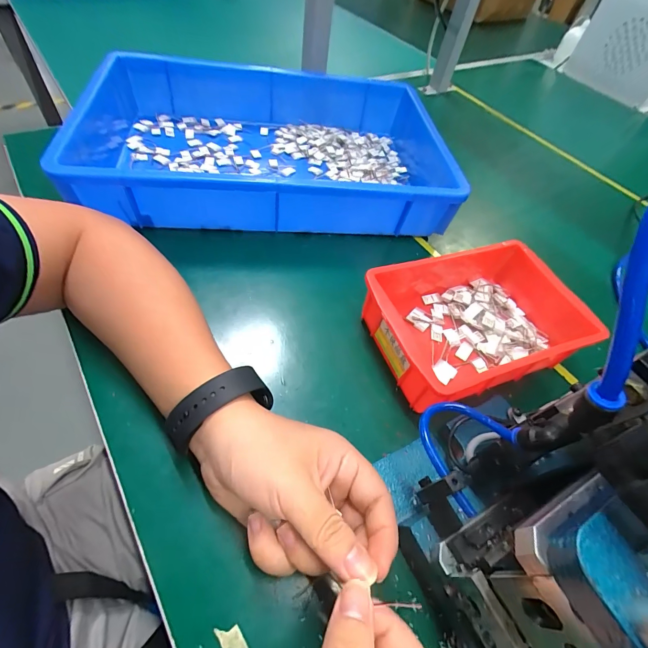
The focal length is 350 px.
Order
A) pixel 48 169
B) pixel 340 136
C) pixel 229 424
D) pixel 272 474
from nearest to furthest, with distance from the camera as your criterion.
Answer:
pixel 272 474 → pixel 229 424 → pixel 48 169 → pixel 340 136

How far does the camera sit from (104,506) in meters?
0.40

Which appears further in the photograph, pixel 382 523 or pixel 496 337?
pixel 496 337

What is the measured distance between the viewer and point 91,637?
0.34 m

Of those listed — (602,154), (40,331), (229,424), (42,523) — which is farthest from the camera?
(602,154)

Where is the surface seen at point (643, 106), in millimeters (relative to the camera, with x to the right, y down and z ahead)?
(771, -523, 844)

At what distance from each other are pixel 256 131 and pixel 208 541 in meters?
0.53

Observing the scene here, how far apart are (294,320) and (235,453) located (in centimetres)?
17.1

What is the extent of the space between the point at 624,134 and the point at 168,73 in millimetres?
1103

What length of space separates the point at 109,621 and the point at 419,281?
1.580 ft

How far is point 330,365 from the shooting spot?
1.104 feet

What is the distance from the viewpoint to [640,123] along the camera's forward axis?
2.910 feet

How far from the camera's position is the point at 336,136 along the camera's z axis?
1.780 feet

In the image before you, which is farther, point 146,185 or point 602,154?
point 602,154

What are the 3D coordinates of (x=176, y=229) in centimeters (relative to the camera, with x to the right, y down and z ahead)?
(-16.7, -10.7, 39.6)

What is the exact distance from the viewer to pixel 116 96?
492 mm

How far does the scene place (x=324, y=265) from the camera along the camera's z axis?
1.312ft

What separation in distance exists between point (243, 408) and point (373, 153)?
0.47m

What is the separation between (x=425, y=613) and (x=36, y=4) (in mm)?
1231

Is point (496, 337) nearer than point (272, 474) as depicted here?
No

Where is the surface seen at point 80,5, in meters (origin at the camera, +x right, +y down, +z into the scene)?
(-0.509, -0.663, 0.730)

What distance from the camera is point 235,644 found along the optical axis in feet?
0.69

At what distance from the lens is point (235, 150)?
0.49m
